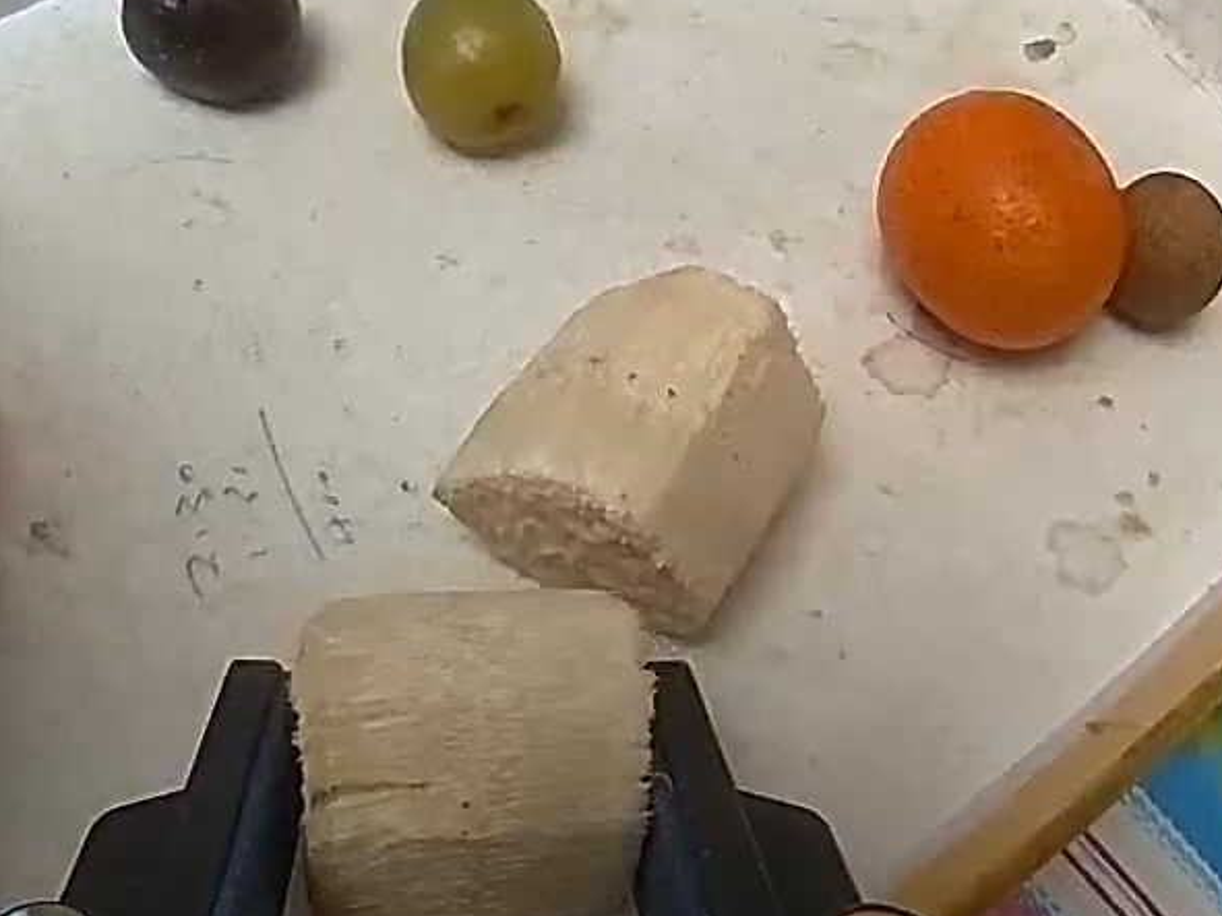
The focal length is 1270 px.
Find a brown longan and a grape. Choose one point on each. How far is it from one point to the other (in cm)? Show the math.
Brown longan: at (1173, 253), depth ≈ 15.6 cm
Grape: at (484, 60), depth ≈ 17.3 cm
Gap across the image ≈ 9.9 cm
Depth gap = 17.3 - 15.6 = 1.7 cm
Total distance = sqrt(gap across the image^2 + depth gap^2) = sqrt(9.9^2 + 1.7^2) = 10.0 cm
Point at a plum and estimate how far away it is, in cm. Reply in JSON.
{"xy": [211, 15], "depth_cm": 17.6}
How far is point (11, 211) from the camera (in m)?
0.178
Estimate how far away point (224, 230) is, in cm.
17.7
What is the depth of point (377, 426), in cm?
16.0
